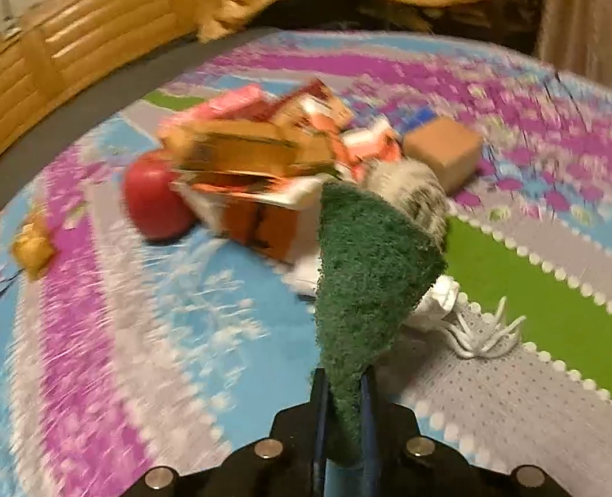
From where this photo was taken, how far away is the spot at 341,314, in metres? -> approx. 0.105 metres
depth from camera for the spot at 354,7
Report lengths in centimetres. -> approx. 124.6 centimetres
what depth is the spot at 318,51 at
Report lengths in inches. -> approx. 23.5 inches
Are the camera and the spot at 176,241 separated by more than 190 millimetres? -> yes
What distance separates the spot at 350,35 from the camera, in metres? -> approx. 0.652 metres
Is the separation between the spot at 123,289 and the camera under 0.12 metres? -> no
